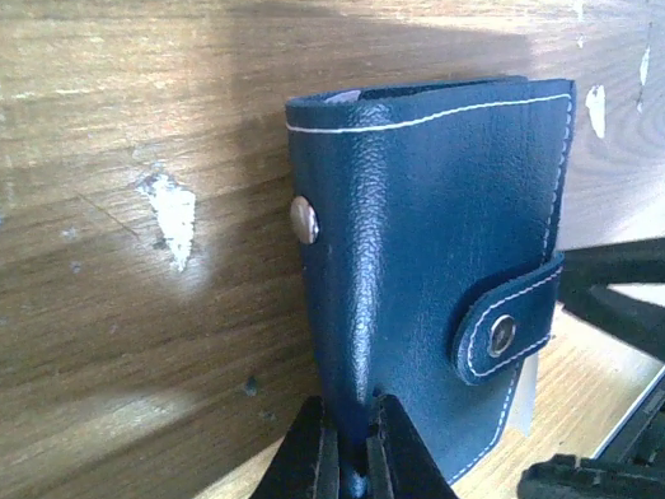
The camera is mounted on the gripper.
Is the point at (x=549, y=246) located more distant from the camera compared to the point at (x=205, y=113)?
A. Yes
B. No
A
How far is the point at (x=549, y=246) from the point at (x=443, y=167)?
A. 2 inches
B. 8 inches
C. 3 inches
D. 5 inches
A
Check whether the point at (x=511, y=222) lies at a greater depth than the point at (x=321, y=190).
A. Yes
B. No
A
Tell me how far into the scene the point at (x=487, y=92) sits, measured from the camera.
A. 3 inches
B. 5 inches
A
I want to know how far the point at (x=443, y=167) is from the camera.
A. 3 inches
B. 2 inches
A
